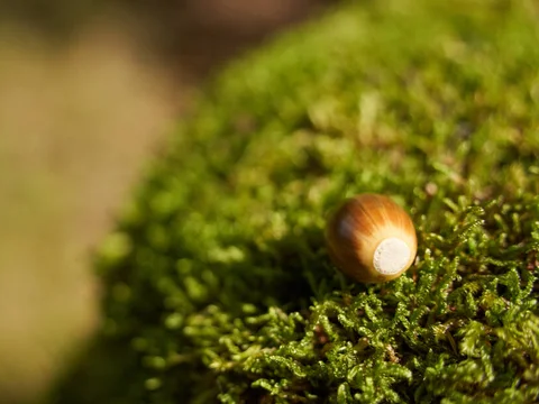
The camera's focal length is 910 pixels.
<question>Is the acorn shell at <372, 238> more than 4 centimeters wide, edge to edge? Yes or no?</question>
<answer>No</answer>
